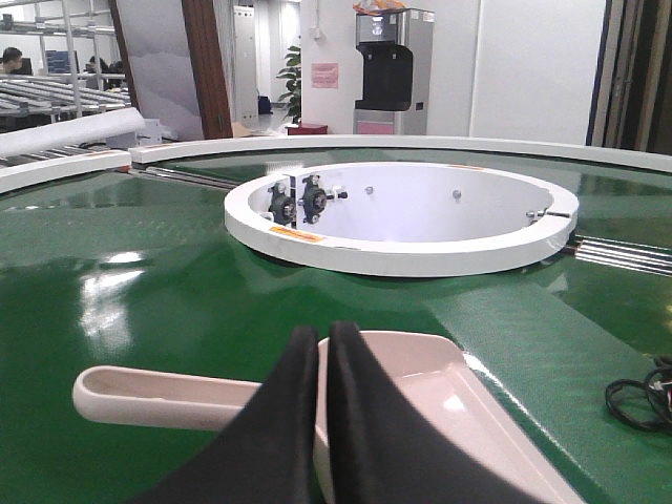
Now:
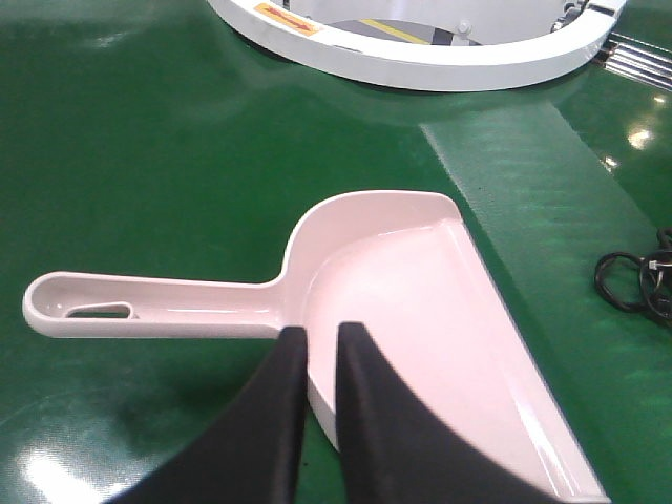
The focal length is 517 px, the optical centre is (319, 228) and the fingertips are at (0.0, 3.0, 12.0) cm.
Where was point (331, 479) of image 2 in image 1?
out of view
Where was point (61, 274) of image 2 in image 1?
[107, 370]
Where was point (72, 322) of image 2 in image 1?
[114, 400]
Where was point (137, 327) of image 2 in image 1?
[170, 408]
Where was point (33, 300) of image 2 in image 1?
[83, 382]
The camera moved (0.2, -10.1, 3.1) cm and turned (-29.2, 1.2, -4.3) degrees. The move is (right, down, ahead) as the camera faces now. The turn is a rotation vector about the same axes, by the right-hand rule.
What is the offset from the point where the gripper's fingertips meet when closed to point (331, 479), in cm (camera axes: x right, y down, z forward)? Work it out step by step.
Match in image 1: out of view, so can't triangulate
Depth ≈ 28.5 cm
Right of the camera = (x − centre x) × depth ÷ focal length = (331 − 319) × 28.5 ÷ 517 = 0.7 cm
Down from the camera = (y − centre y) × depth ÷ focal length = (479 − 228) × 28.5 ÷ 517 = 13.8 cm
From the fingertips = (right, down, depth) − fingertips = (0.7, 13.8, 28.5) − (0.0, 3.0, 12.0) = (0.7, 10.8, 16.5) cm
Between the fingers? no
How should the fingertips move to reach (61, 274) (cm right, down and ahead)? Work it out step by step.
Match in image 1: (107, 370)
Lens distortion: small
With the camera's turn undone = (107, 370) rotated by (29.2, -1.2, 4.3) degrees = (94, 84)
Disparity in y = 84 − 274 = -190 px
Pixels from centre = 84 − 228 = -144 px
Depth = (focal length × move down − pixels from centre × move ahead) ÷ disparity = (517 × (-10.1) − (-144) × 3.1) ÷ (-190) = (-5221.7 − (-446.4)) ÷ (-190) = -4775.3 ÷ (-190) = 25.1 cm
Right of the camera ≈ -12.3 cm
Down from the camera ≈ 2.2 cm
From the fingertips = (right, down, depth) − fingertips = (-12.3, 2.2, 25.1) − (0.0, 3.0, 12.0) = (-12.3, -0.8, 13.1) cm
Between the fingers? no
